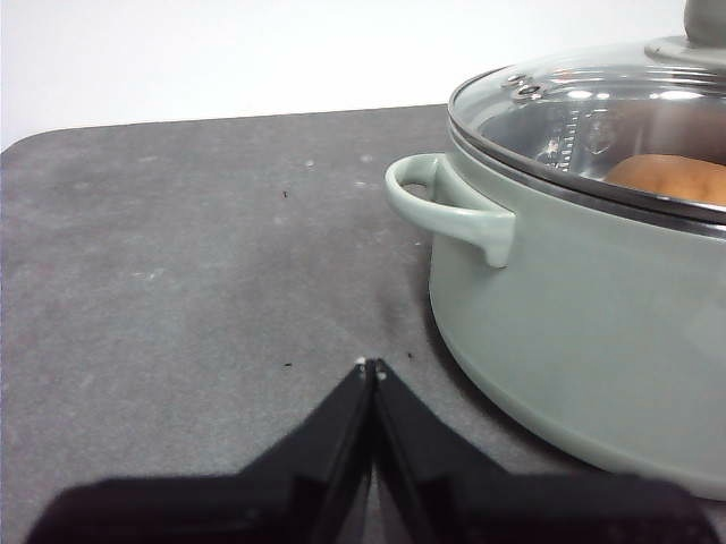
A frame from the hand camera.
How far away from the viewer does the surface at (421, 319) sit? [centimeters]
about 34.3 centimeters

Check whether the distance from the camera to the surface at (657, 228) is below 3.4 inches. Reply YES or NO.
NO

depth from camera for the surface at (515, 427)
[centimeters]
about 26.5 centimeters

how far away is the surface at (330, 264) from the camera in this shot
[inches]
about 15.9 inches

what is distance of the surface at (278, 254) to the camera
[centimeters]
about 41.8 centimeters

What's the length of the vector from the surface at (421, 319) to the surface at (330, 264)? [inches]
about 3.8 inches

